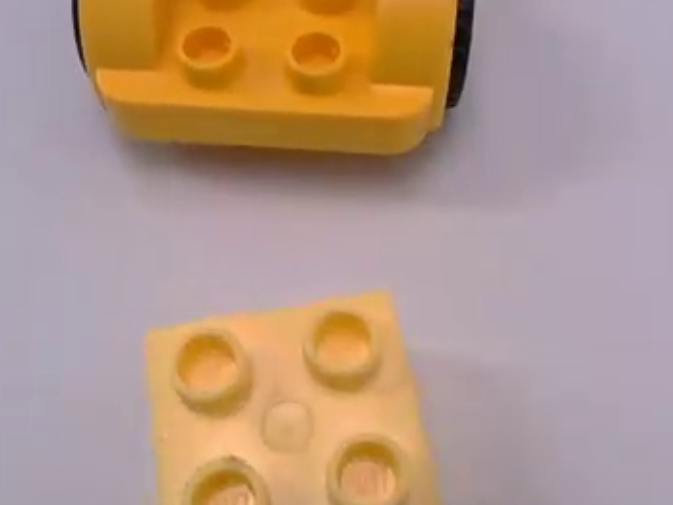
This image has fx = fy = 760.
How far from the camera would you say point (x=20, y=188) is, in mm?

Roughly 129 mm.

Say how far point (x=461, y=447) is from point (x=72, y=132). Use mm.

My estimate is 86 mm.

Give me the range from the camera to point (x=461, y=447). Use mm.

108 mm, roughly.

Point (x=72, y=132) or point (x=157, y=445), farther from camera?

That would be point (x=72, y=132).

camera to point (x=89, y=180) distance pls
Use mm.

I'd estimate 130 mm.

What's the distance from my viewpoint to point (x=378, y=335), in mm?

Maybe 91 mm.

